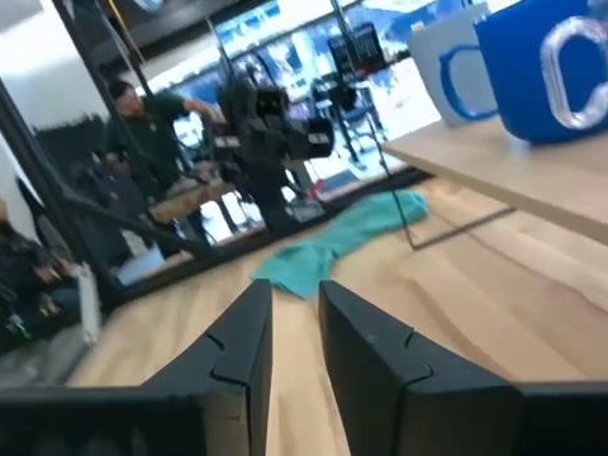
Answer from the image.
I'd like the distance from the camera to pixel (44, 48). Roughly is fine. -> 336 centimetres
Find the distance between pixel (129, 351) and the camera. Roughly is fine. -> 59 centimetres
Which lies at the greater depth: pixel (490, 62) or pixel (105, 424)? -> Pixel (490, 62)
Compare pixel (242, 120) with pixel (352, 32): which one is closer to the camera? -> Pixel (242, 120)
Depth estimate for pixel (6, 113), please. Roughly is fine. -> 65 centimetres
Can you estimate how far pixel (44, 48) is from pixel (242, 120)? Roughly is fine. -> 379 centimetres
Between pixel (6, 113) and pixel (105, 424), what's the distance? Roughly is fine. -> 82 centimetres
